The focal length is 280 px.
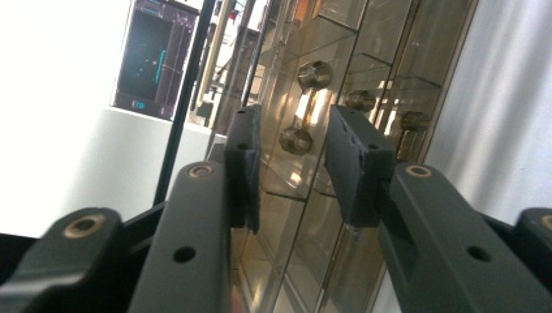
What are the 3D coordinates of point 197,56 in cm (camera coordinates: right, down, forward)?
(-23.7, -30.3, 86.0)

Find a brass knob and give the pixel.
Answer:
[296, 140]

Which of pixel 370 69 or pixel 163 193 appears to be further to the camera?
pixel 163 193

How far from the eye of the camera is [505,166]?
0.383 feet

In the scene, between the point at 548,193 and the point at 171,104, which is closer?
the point at 548,193

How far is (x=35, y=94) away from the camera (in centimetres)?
109.2

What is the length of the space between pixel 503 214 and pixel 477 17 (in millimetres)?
102

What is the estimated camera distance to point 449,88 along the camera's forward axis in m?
0.151

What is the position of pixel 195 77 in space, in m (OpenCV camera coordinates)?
(-0.244, -0.242, 0.872)

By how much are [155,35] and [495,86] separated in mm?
1297

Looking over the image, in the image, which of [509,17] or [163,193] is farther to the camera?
[163,193]

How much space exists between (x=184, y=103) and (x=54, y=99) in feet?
2.149

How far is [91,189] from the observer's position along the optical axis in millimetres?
1228

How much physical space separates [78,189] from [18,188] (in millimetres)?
212

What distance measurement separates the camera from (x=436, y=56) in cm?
14.5

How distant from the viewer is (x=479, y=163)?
127 mm

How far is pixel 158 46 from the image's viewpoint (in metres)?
1.189

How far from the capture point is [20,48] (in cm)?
104.8
